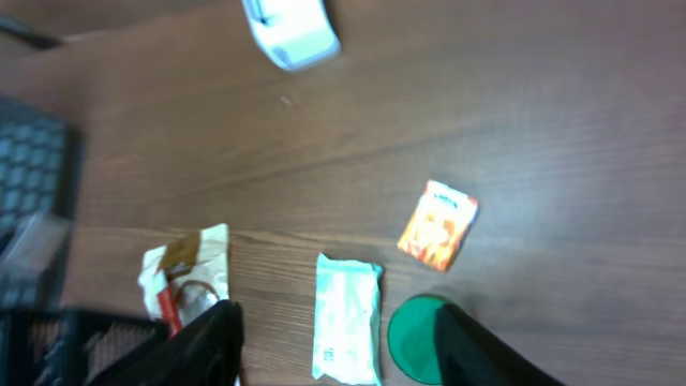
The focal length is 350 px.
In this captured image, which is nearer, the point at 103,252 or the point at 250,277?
the point at 250,277

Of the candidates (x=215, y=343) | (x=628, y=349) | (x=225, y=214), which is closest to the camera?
(x=215, y=343)

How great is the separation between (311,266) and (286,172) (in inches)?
4.83

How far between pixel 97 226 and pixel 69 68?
361 millimetres

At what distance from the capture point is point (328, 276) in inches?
14.65

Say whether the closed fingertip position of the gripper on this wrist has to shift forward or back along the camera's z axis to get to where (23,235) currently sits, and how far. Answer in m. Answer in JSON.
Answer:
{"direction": "forward", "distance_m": 0.149}

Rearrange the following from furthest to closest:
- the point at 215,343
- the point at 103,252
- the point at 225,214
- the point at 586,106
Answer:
the point at 103,252 > the point at 225,214 > the point at 586,106 > the point at 215,343

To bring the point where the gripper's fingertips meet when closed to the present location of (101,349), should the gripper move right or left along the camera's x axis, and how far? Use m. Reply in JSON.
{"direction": "left", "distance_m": 0.158}

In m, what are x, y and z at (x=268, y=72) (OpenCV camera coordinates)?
(-0.099, -0.166, 0.483)

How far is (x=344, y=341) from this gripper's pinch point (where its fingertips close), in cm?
28.6

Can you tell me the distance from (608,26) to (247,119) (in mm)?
418

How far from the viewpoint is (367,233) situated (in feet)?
1.271

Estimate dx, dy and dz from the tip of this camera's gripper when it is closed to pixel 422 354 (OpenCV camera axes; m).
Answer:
(0.064, 0.091, 0.172)

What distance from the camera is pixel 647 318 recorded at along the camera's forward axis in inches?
11.00

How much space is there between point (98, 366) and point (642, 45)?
1.651 feet

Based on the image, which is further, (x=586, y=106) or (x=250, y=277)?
(x=250, y=277)

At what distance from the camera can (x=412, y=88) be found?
394 mm

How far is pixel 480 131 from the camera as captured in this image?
1.168 feet

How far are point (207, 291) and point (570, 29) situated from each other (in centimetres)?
49.8

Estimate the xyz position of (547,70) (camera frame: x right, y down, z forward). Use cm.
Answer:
(20.4, -11.9, 34.0)

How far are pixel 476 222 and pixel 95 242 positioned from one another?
589 millimetres

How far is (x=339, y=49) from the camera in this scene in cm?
44.2

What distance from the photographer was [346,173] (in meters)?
0.409

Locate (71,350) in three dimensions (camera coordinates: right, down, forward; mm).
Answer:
(-164, 97, 210)

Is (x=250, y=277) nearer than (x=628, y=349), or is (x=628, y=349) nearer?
(x=628, y=349)

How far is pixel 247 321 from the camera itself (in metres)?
0.431

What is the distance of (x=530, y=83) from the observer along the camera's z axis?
344 mm
